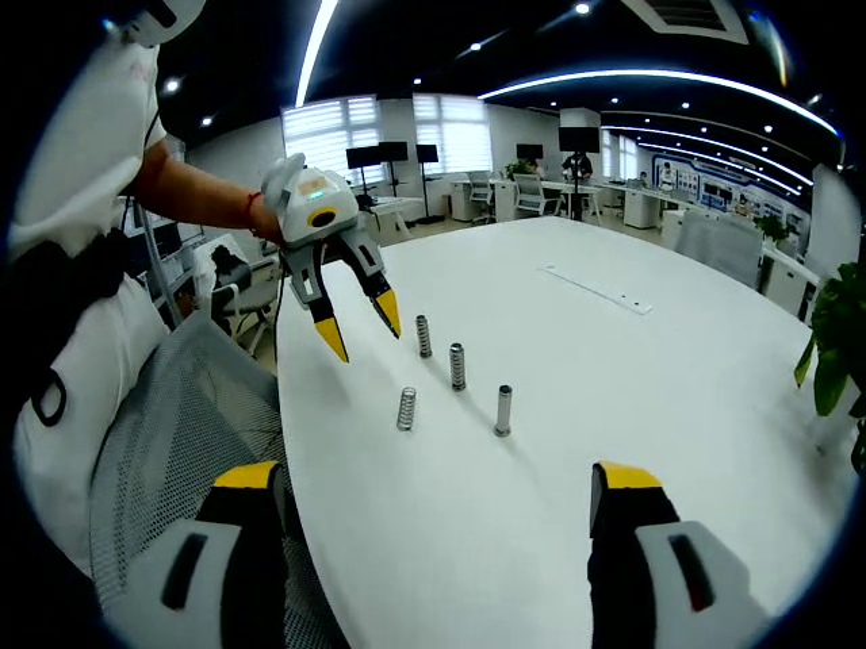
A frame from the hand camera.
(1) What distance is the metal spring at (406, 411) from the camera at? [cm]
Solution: 30.0 centimeters.
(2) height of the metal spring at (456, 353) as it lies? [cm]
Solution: 5.5 centimeters.
